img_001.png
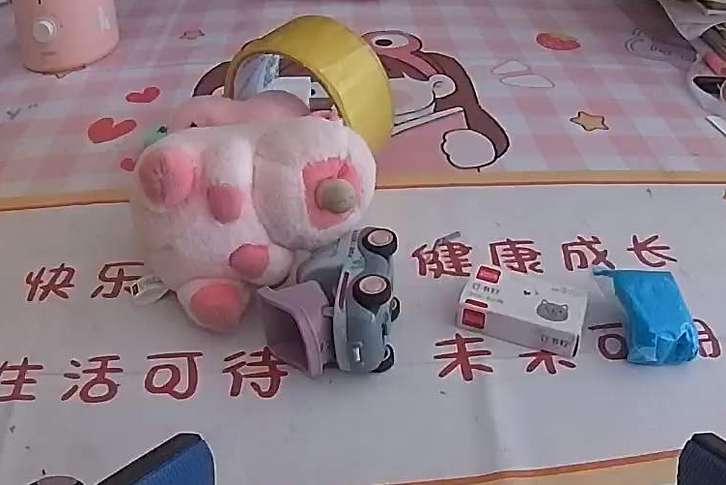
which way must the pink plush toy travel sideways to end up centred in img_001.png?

Right.

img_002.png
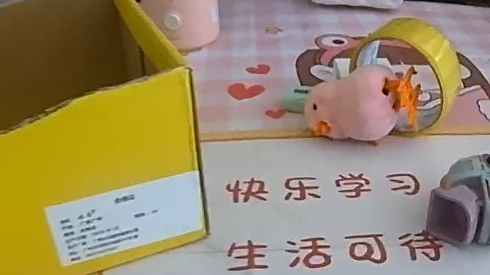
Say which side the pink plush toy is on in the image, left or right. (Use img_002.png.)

Right.

